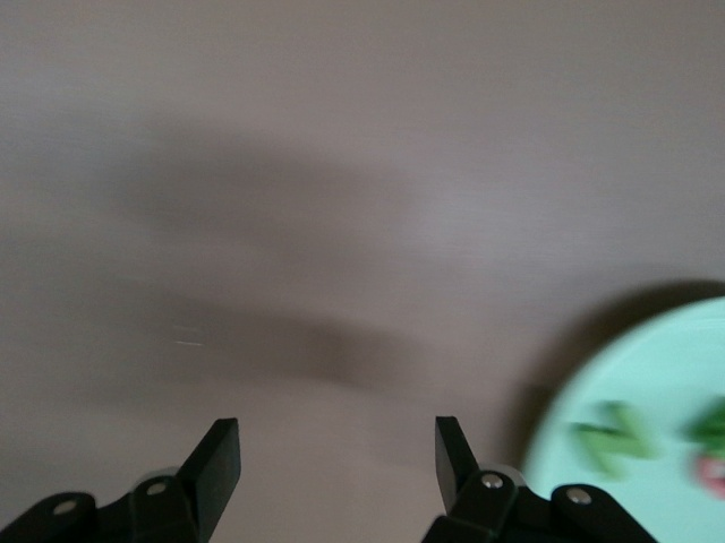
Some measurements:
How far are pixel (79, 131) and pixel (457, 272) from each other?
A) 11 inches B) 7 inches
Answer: B
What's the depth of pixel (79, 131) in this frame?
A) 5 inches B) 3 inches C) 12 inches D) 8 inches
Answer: D
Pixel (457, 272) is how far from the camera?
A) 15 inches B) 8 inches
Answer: B
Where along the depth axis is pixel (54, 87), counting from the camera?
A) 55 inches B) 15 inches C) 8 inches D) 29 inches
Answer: C
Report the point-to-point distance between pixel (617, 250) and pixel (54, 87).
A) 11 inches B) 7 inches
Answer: A
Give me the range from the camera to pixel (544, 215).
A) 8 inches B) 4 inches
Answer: A
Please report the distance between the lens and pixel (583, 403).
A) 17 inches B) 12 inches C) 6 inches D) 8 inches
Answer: D
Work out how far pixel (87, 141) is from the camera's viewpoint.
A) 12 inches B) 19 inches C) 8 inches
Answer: C
